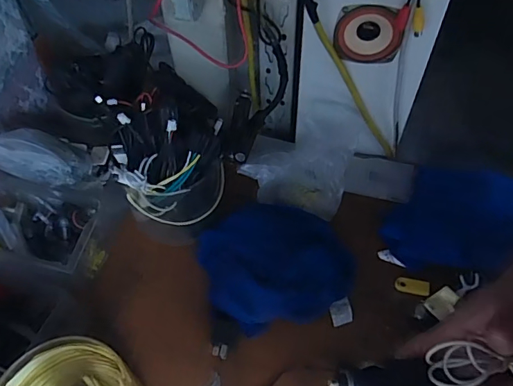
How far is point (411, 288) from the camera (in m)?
0.555
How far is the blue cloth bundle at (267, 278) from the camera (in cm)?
55.0
